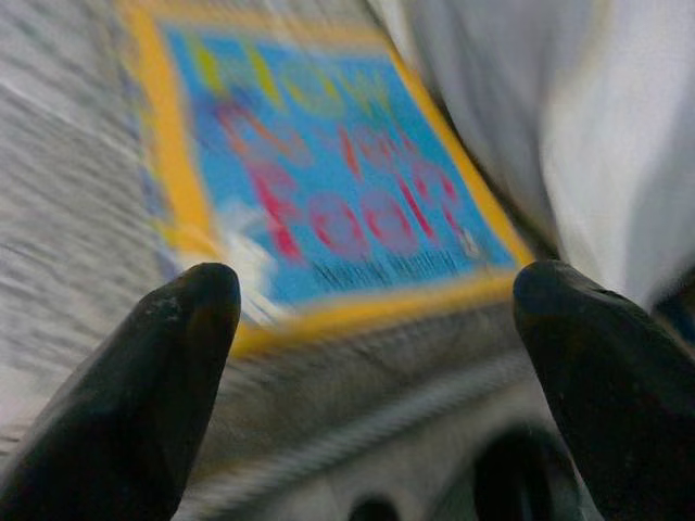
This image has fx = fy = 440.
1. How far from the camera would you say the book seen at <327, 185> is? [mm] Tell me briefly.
191mm.
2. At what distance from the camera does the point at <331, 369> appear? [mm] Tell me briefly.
That's 157mm.
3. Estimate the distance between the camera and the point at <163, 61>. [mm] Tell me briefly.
Around 196mm.
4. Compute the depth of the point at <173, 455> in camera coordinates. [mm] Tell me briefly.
68mm or so.
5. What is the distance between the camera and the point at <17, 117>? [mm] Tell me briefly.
I'd estimate 161mm.
